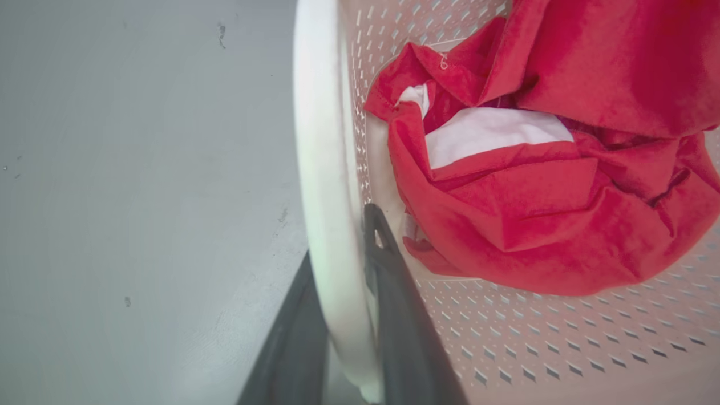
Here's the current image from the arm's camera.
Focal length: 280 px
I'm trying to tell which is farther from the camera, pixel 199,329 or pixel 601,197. pixel 199,329
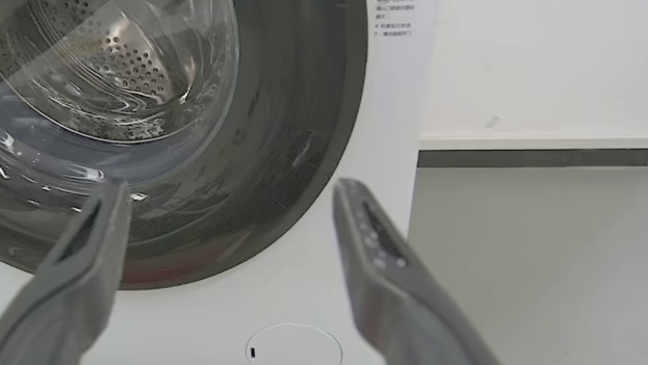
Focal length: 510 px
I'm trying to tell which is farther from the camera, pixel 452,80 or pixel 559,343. pixel 452,80
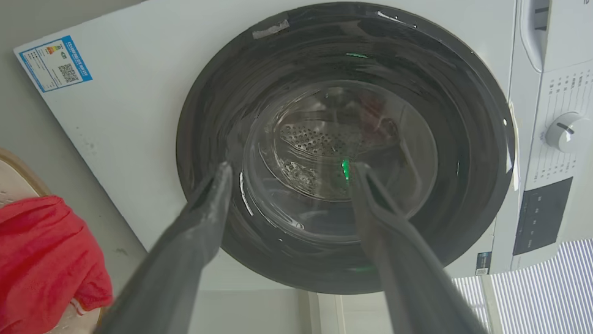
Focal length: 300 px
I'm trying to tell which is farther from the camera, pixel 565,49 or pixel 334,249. pixel 334,249
